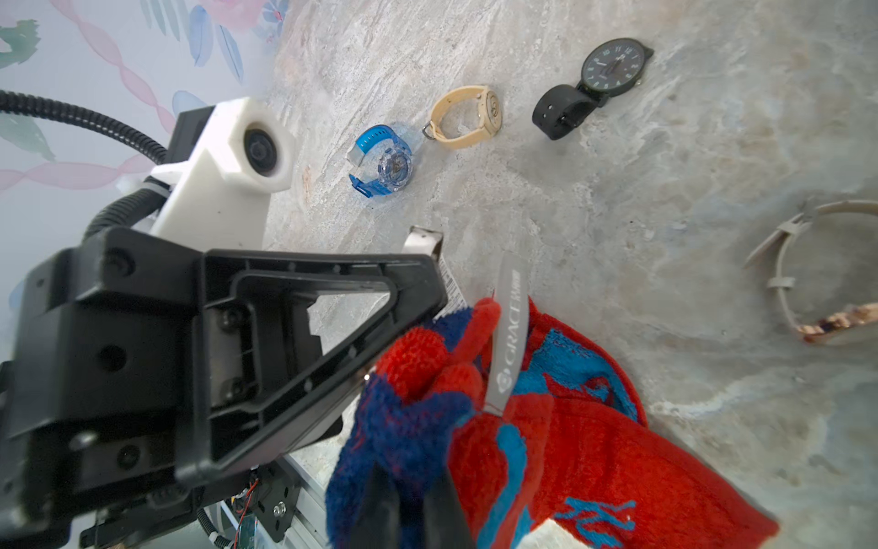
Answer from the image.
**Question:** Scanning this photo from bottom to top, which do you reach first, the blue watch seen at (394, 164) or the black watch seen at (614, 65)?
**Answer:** The blue watch.

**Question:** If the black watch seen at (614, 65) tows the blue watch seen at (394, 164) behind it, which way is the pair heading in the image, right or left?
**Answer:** Right.

